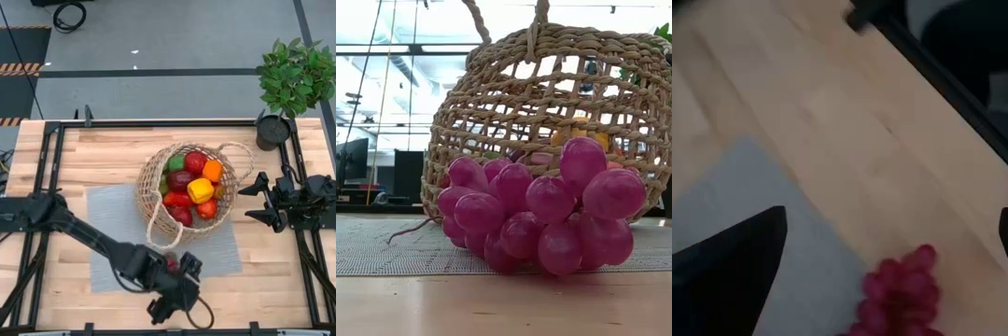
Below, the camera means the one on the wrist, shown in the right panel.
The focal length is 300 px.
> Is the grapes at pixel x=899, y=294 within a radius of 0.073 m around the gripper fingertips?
No
